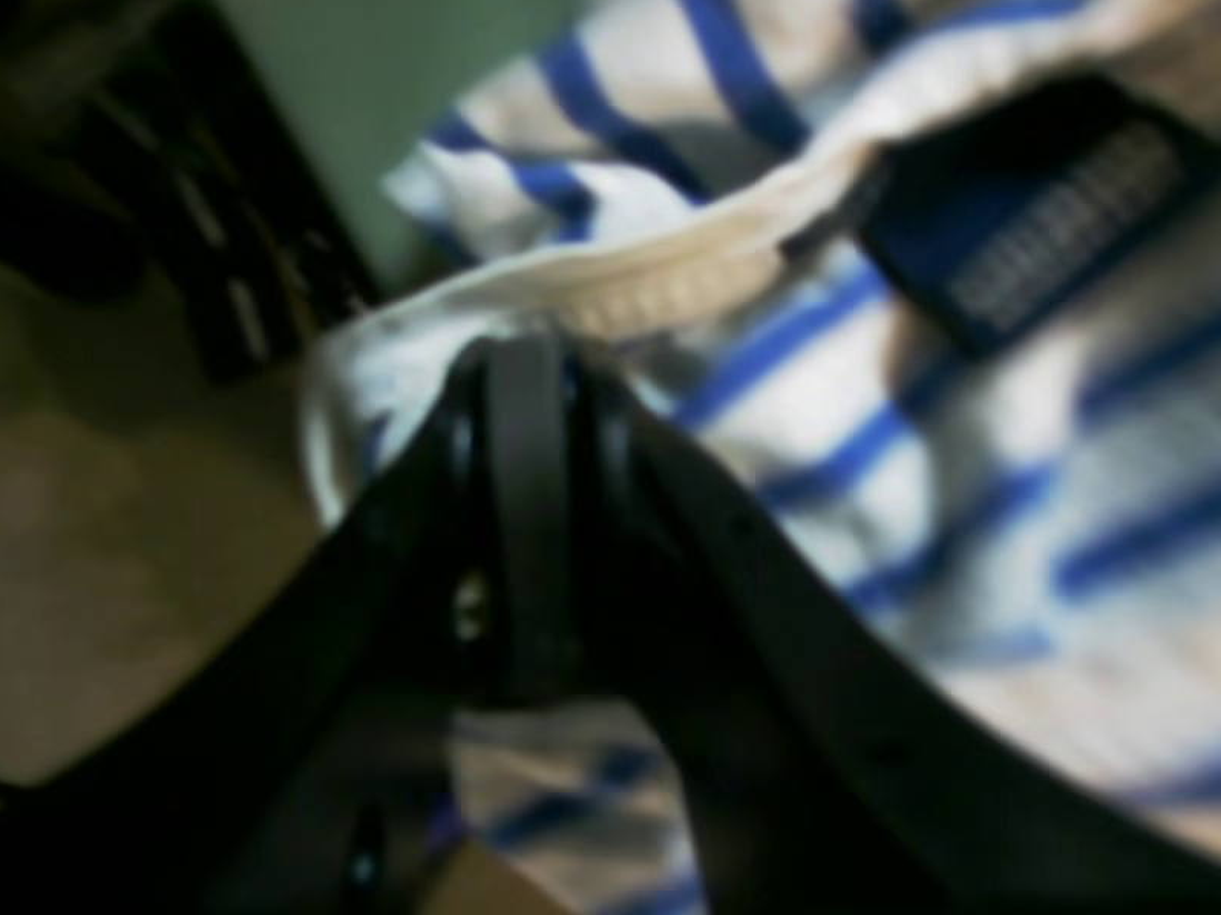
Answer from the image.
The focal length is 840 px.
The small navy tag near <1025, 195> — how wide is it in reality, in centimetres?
3.6 cm
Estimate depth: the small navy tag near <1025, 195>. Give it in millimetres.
152 mm
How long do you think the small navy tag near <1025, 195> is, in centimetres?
5.3 cm
